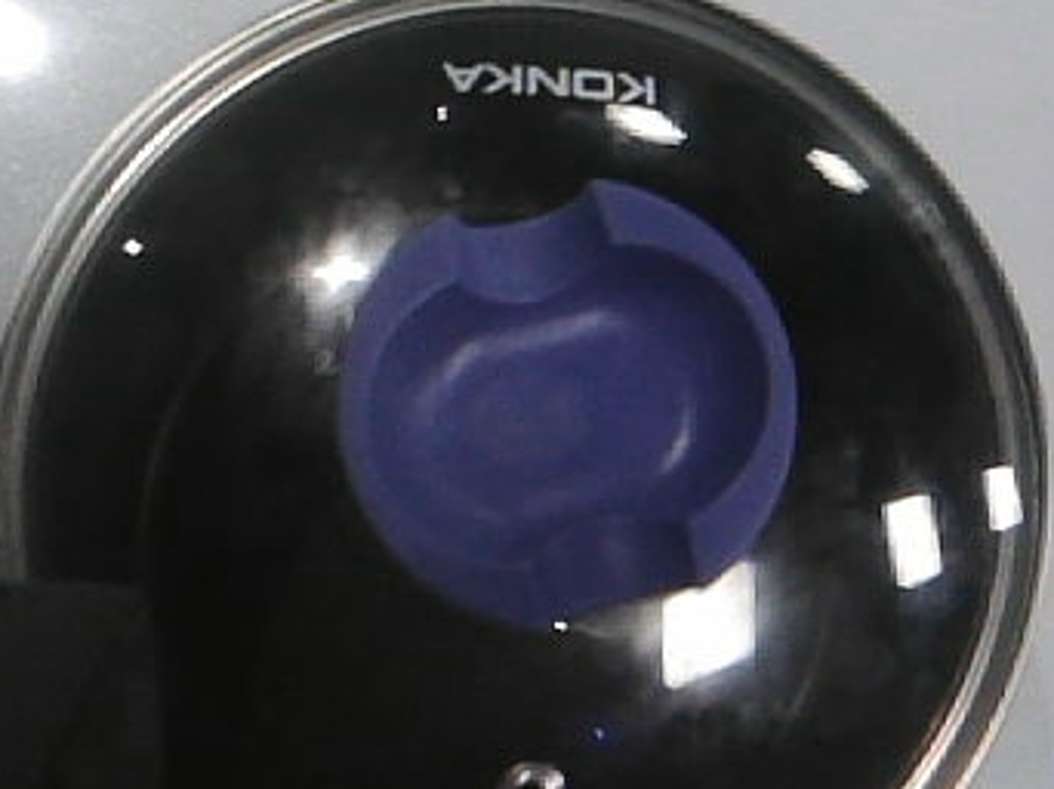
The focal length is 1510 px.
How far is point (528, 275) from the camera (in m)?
0.206
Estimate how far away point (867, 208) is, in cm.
25.9
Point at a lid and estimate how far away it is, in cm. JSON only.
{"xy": [510, 303], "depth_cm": 20.4}
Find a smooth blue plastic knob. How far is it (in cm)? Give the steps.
Pixel: (571, 377)
Edges: (345, 460), (788, 349)
Size in the image = sqrt((788 - 345)^2 + (460 - 349)^2) = 457 px
Real size ≈ 6.0 cm
Depth = focal length * real size / size in the image = 1510 * 6.0 / 457 = 19.8 cm
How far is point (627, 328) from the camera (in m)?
0.206
